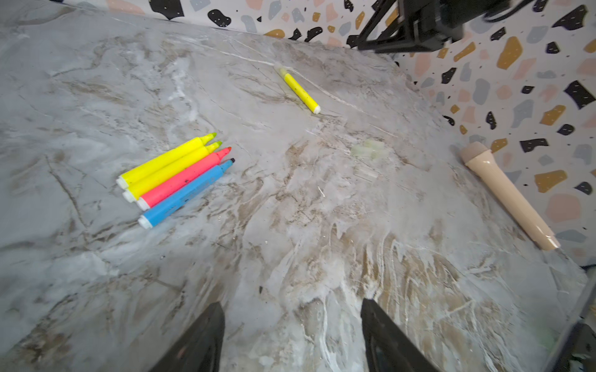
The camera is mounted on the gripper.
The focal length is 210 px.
Would shoving the blue pen at x=170, y=204 leftward bring it closer to the middle of the picture?
A: yes
B: no
B
Of two statements, 'the blue pen at x=170, y=204 is left of the centre' and 'the blue pen at x=170, y=204 is right of the centre', which is false, the first or the second?
A: the second
B: the first
A
